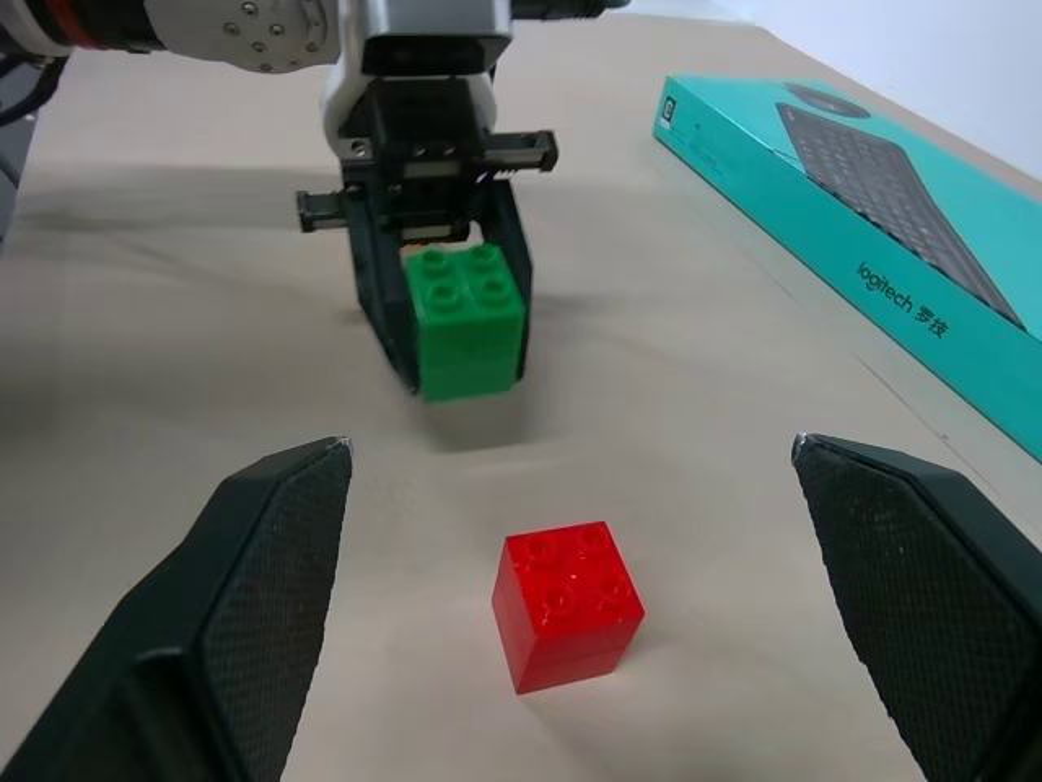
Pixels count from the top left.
Operator: If a horizontal line swept up the image from its bottom edge, which would it touch first, the red cube @ <565, 603> or the green cube @ <468, 305>?
Robot: the red cube
Operator: If the gripper ignored the item closer to the image's top edge, which of the green cube @ <468, 305> or the red cube @ <565, 603> would it pick?
Robot: the red cube
